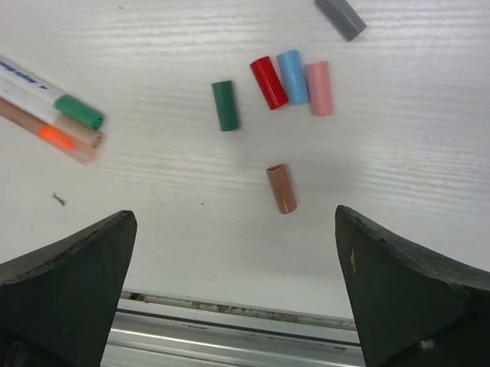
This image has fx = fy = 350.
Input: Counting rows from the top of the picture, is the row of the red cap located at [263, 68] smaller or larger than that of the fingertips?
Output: The row number is smaller for the red cap located at [263, 68].
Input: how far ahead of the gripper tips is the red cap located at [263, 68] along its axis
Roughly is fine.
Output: The red cap located at [263, 68]: 9 cm.
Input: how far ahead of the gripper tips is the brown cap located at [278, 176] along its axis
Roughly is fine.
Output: The brown cap located at [278, 176]: 6 cm.
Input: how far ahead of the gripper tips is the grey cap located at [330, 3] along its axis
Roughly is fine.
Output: The grey cap located at [330, 3]: 11 cm.
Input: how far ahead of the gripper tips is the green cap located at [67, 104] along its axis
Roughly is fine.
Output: The green cap located at [67, 104]: 10 cm.
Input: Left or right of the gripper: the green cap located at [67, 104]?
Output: I'd say left.
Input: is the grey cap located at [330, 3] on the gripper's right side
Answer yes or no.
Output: Yes.
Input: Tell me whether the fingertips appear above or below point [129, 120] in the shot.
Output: The fingertips appear below point [129, 120] in the shot.
